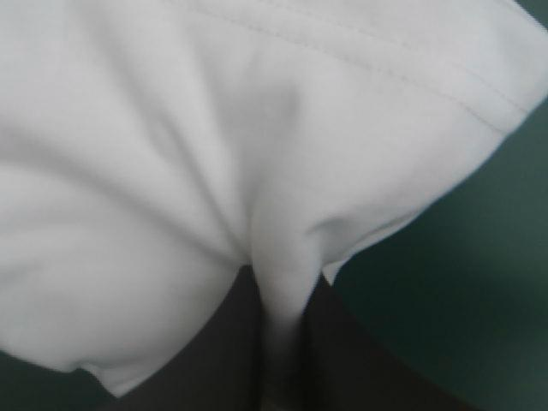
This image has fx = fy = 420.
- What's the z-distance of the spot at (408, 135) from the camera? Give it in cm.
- 10.5 cm
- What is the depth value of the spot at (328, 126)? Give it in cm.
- 10.5 cm
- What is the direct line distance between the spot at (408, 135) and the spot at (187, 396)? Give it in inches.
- 3.0 in
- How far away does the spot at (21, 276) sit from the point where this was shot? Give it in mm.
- 117 mm
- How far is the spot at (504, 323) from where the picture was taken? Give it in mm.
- 119 mm
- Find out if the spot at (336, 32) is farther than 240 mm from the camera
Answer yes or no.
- no
